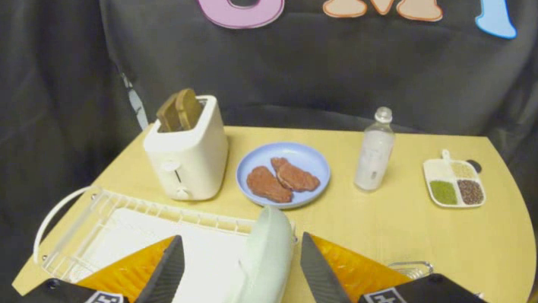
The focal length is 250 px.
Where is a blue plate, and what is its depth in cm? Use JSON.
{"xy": [301, 154], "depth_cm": 57.5}
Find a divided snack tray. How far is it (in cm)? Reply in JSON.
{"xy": [457, 192], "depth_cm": 37.8}
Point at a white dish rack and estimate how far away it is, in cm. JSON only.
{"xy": [129, 222], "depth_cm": 44.6}
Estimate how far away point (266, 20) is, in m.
0.623
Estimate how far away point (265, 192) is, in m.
0.480
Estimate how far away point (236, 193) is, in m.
0.510
